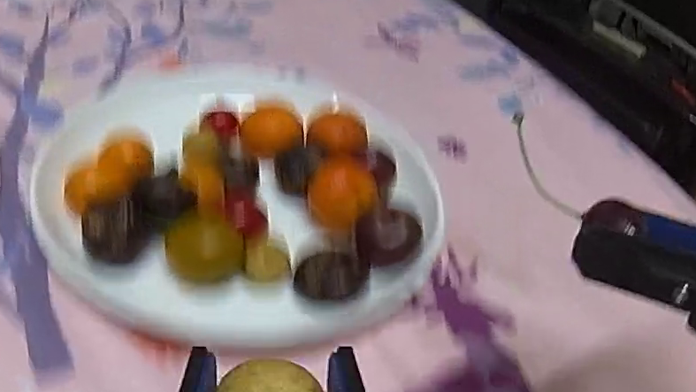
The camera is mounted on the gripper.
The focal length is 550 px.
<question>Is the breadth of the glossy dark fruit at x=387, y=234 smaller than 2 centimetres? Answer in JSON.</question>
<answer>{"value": false}</answer>
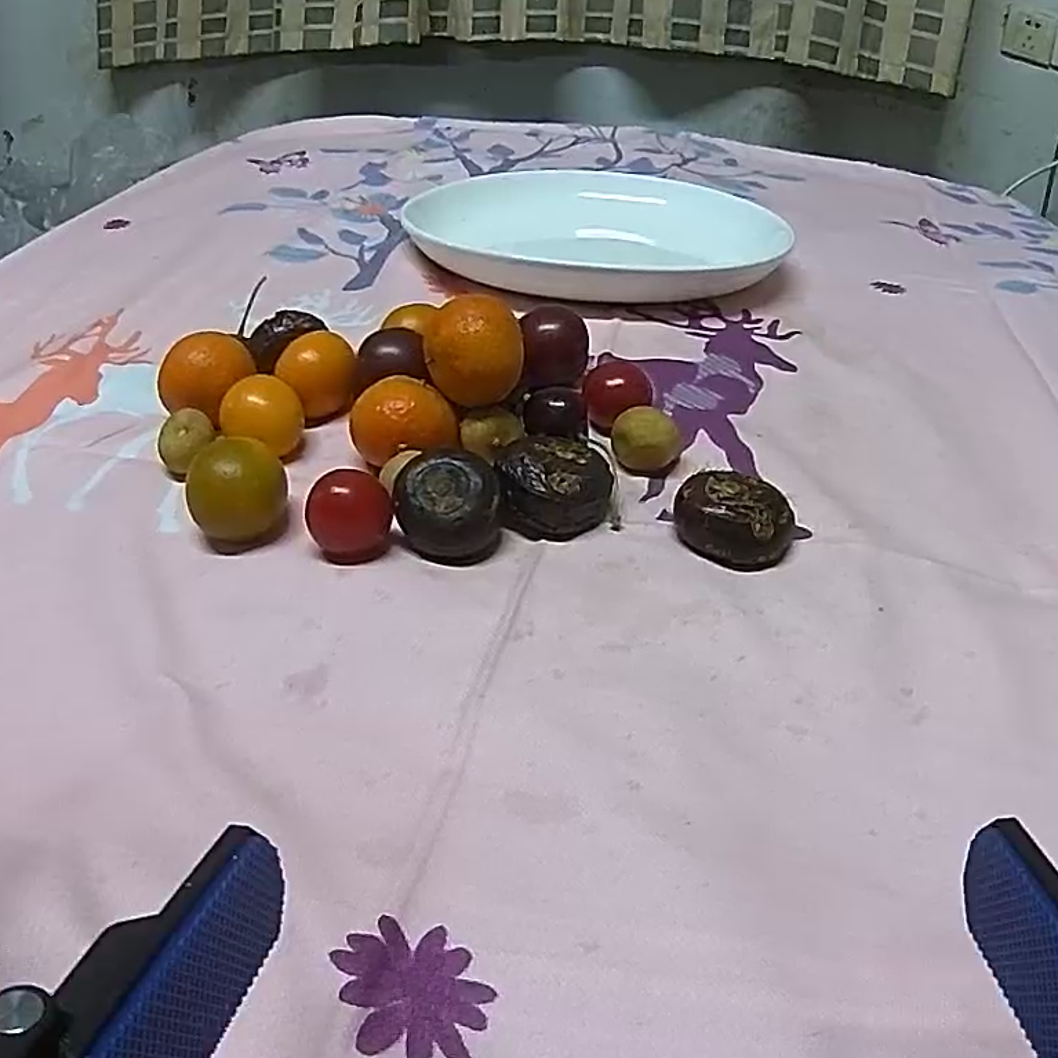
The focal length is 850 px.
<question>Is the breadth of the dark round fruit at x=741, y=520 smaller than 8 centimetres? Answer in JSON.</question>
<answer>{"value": true}</answer>
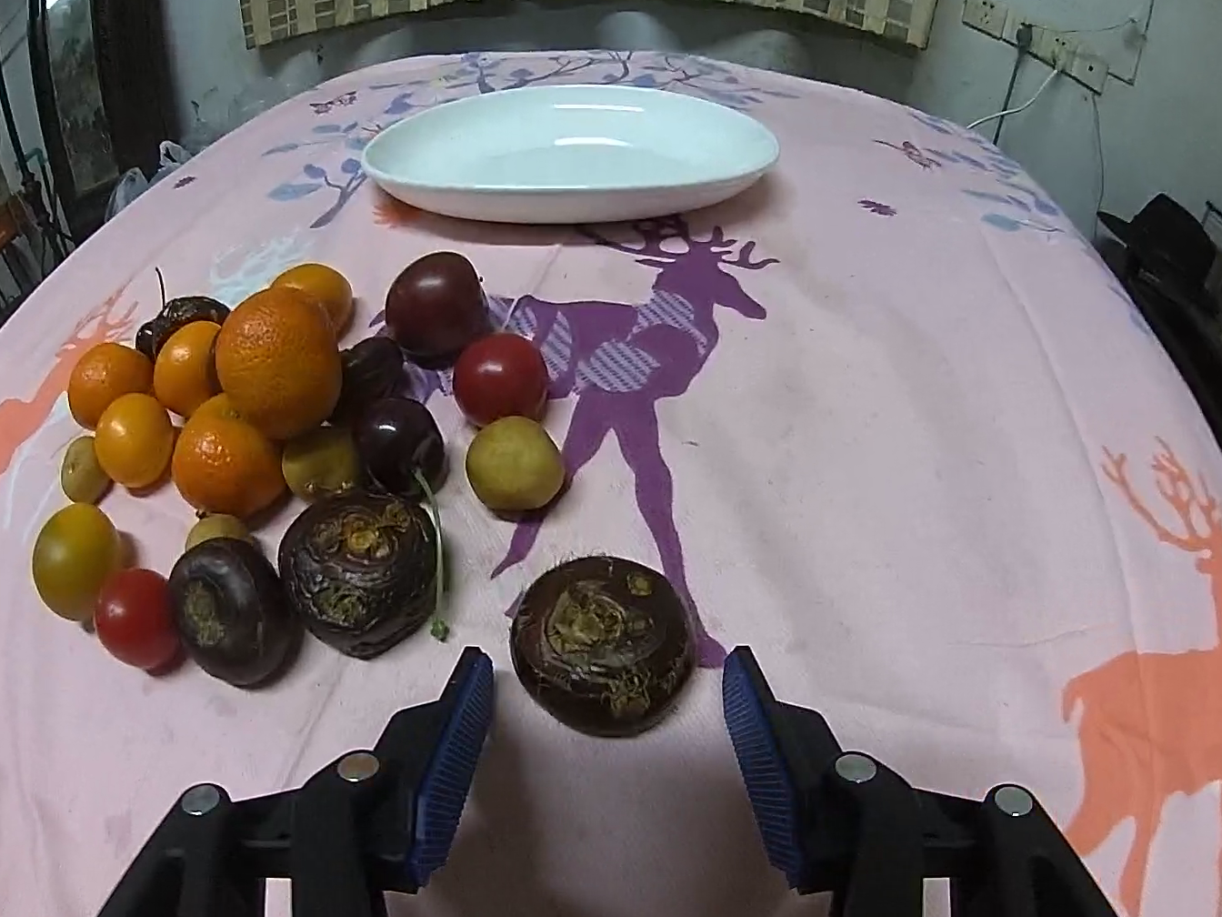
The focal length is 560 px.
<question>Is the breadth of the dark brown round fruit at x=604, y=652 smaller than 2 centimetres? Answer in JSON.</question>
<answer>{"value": false}</answer>
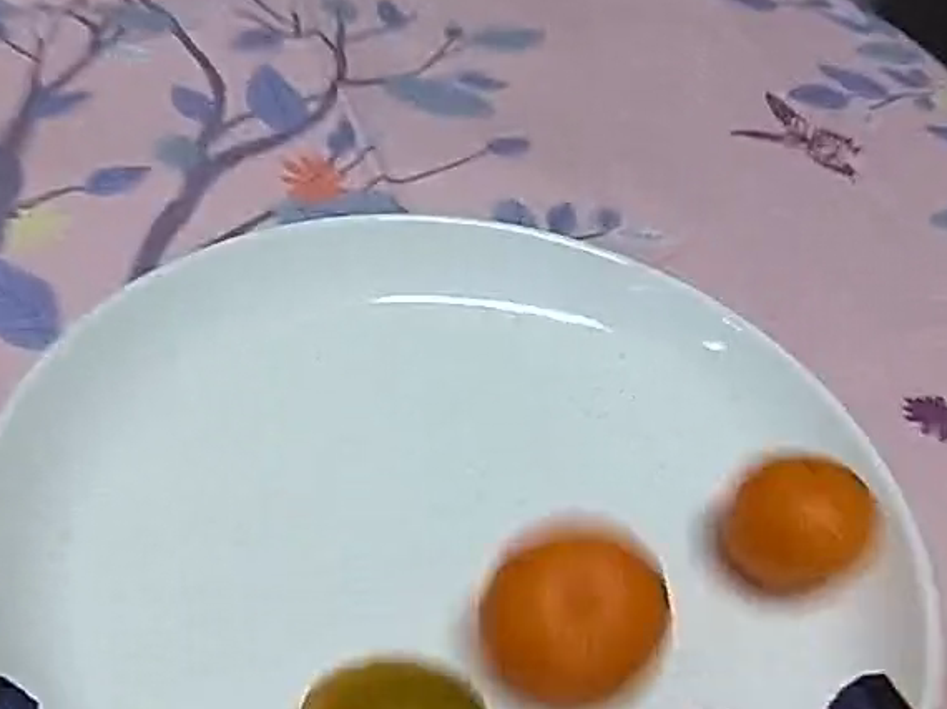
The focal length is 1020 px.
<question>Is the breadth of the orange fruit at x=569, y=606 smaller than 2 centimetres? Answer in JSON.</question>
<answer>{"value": false}</answer>
